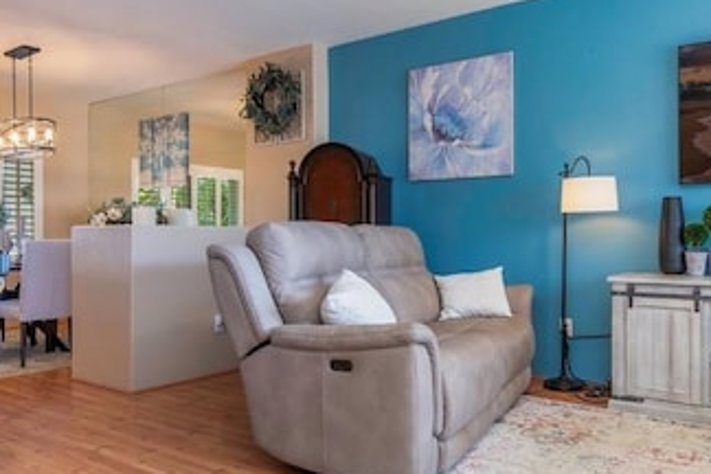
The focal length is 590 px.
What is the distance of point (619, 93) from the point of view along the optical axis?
12.0ft

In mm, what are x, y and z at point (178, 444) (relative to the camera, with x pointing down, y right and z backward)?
(982, -821, -2856)

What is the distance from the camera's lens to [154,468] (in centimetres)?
256

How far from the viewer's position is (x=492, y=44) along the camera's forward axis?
421cm

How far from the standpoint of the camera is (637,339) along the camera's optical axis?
10.4 ft

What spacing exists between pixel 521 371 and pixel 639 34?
7.28ft

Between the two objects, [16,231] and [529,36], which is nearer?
[529,36]

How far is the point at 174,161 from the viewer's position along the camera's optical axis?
6.49 meters

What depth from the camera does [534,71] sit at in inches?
158

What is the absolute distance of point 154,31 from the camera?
487 cm

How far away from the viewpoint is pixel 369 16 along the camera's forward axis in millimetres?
4456

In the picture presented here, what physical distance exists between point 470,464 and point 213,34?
3887mm

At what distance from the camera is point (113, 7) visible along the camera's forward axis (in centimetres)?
438

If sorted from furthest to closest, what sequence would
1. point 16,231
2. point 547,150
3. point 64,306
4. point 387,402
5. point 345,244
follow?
point 16,231 → point 64,306 → point 547,150 → point 345,244 → point 387,402

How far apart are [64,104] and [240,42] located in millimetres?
3284

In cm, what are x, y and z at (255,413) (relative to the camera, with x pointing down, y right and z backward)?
(75, -41, -254)

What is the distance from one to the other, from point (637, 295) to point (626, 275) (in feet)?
0.47

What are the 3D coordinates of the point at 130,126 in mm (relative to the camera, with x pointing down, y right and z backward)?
(-1281, -2585, -7184)

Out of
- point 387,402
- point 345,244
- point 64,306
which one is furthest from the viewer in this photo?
point 64,306

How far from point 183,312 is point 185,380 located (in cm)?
46

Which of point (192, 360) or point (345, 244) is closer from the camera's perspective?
point (345, 244)

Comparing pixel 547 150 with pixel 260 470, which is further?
pixel 547 150

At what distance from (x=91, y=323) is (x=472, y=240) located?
8.83 ft
